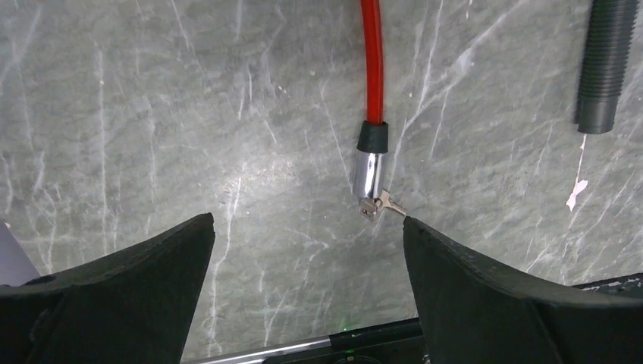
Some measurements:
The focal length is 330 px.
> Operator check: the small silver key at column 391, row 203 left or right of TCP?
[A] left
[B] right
B
